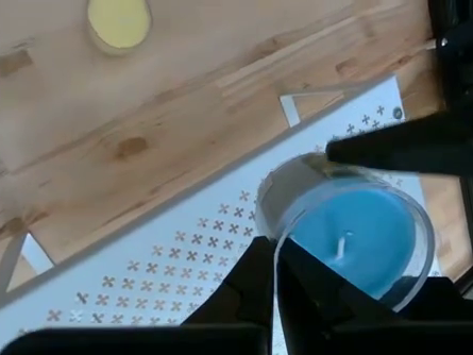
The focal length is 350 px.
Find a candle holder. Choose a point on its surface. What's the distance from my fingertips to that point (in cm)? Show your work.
Where the fingertips would meet: pixel (277, 251), depth ≈ 10.9 cm
Candle holder: pixel (330, 207), depth ≈ 11.1 cm
Forward = object depth − fingertip depth = 11.1 − 10.9 = 0.2 cm
Right of the fingertips ≈ 1.7 cm
Down from the fingertips ≈ -1.4 cm
Total distance = √(forward² + right² + down²) = √(0.2² + 1.7² + (-1.4)²) = 2.2 cm
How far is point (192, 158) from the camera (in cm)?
36.8
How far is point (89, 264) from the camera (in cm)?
19.2
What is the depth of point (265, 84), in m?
0.39
